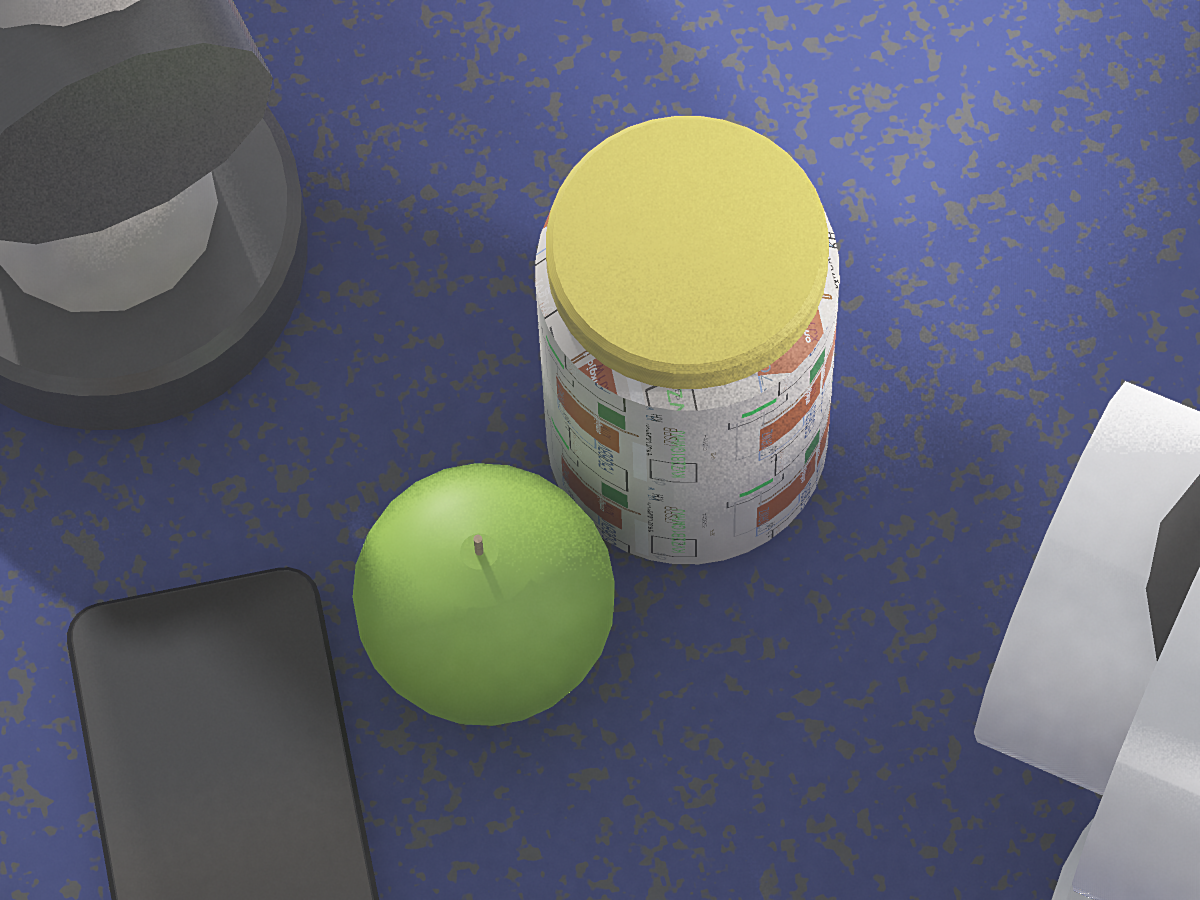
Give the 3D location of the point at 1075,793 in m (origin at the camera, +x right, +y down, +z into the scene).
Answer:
(0.140, 0.101, 1.427)

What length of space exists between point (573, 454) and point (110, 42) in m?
0.208

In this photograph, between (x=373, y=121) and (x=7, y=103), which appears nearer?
(x=7, y=103)

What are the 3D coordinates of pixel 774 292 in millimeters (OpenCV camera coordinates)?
(48, -43, 1329)

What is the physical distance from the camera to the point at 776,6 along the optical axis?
1526 mm

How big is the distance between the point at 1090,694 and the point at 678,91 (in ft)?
0.973

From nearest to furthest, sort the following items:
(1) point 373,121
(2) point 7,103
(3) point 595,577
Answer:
(2) point 7,103 → (3) point 595,577 → (1) point 373,121

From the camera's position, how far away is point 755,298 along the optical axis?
1329mm

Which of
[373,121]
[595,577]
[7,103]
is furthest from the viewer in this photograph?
[373,121]

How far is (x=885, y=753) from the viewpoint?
1432 mm

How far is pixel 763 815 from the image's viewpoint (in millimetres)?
1426

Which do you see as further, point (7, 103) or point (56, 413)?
point (56, 413)

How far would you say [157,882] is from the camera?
4.634 feet

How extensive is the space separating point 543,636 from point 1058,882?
16.3 cm

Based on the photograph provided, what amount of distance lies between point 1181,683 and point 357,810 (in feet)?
1.074

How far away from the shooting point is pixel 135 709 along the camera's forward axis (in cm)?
143.3

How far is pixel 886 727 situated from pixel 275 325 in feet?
0.730

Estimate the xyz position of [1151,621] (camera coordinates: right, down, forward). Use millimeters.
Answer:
(147, 46, 1294)

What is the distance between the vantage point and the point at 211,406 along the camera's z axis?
58.18 inches

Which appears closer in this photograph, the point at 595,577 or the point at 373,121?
the point at 595,577

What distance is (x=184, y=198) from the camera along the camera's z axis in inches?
55.85

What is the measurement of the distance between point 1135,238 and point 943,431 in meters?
0.088

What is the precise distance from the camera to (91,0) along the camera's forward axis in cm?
127.9
